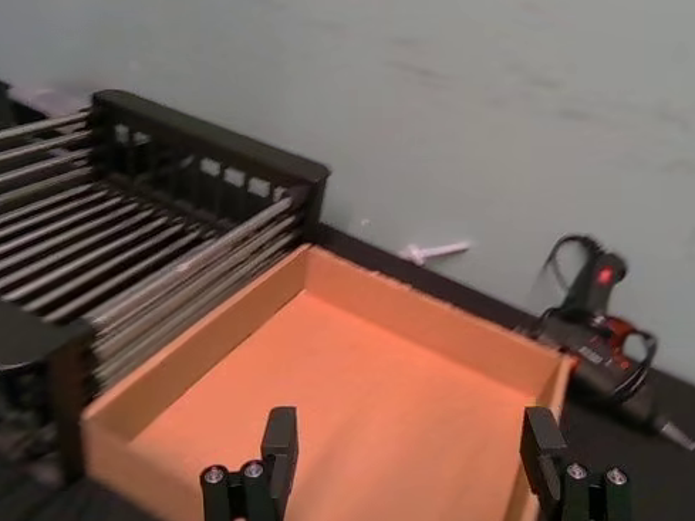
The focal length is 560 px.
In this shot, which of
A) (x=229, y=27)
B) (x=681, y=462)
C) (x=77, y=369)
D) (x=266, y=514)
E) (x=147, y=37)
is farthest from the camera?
(x=147, y=37)

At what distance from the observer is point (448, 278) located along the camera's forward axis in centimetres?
48.5

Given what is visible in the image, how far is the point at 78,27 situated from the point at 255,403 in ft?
1.619

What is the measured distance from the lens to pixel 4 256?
398 mm

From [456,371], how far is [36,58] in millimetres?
603

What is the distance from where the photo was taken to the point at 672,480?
1.074ft

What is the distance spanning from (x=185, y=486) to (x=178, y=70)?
0.441 metres

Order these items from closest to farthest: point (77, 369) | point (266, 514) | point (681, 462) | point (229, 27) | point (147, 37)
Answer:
point (266, 514) → point (77, 369) → point (681, 462) → point (229, 27) → point (147, 37)

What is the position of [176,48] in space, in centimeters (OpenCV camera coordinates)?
(-16.5, -20.6, 55.5)

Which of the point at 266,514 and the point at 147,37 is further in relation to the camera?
the point at 147,37

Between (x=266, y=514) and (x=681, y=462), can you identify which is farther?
(x=681, y=462)

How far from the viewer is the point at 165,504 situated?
257mm

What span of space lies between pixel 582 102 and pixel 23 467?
1.306 ft

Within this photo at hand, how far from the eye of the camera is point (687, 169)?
0.367 m

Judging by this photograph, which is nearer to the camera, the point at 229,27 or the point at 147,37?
the point at 229,27

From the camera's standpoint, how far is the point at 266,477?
0.516 feet

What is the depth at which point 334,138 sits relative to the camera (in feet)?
1.646

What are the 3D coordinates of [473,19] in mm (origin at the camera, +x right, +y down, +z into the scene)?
(93, -177, 400)

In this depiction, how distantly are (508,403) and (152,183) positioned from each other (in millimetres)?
335

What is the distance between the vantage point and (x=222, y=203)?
45.6 centimetres

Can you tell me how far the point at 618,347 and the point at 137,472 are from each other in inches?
11.89

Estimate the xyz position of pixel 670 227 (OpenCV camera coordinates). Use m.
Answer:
(0.234, -0.024, 0.387)

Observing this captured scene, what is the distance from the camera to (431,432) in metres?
0.331
